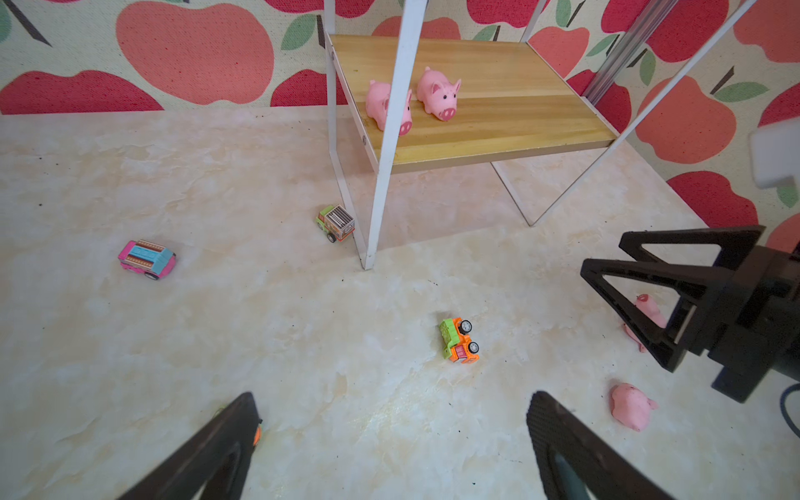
In the camera's picture, would you move the gripper up or down to point at the pig seen at [437, 92]?

up

Does aligning the hand with the pig seen at [437, 92] involve moving right?

Yep

How far forward of the tool tip is the pig seen at [437, 92], along the tool axis? Use inches. Round it.

9

